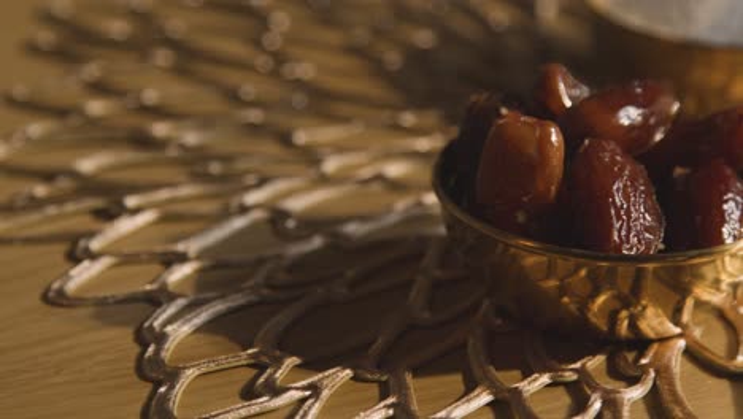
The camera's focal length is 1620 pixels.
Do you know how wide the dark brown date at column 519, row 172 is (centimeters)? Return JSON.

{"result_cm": 2.2}

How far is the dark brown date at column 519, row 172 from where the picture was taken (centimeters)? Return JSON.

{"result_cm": 43.4}

